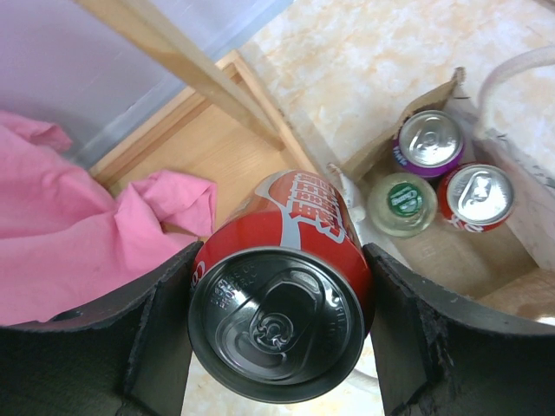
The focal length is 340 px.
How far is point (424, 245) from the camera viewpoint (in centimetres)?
41.0

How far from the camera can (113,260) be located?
0.450 metres

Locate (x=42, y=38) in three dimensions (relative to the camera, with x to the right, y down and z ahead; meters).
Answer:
(-0.271, -0.192, 0.379)

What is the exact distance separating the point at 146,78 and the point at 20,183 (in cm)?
23.1

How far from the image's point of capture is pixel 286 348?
0.102 m

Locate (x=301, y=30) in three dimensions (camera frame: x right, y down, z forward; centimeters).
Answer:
(2.8, -25.2, 47.6)

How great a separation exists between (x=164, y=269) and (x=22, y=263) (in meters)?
0.316

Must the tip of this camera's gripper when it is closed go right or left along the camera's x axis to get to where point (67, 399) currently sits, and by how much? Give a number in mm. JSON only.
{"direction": "left", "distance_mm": 38}

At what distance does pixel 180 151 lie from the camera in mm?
515

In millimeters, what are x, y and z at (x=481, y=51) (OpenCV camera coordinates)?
(243, -191, 406)

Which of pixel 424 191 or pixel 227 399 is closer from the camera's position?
pixel 424 191

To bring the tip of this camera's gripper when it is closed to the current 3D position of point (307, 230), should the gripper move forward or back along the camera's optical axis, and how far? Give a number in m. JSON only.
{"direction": "back", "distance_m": 0.045}

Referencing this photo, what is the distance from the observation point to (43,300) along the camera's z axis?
12.74 inches

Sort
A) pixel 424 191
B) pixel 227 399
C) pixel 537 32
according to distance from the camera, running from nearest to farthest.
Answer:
pixel 424 191
pixel 537 32
pixel 227 399

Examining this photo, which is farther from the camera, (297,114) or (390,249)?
(297,114)

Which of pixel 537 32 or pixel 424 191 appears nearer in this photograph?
pixel 424 191

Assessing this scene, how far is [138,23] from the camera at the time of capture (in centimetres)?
18.8

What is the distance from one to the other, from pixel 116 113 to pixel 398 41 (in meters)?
0.438

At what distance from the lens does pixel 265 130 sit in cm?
38.7

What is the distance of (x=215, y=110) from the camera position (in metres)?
0.502

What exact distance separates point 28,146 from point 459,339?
1.552ft

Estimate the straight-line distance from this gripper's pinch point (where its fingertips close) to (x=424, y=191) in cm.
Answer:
20.7

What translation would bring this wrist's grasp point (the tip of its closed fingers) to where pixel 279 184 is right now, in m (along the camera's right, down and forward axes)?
(-0.002, -0.030, 0.001)

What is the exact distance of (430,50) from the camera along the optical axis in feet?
1.391

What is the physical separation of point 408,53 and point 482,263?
0.276 m

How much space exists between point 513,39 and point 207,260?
0.470m

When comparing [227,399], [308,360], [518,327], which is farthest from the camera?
[227,399]
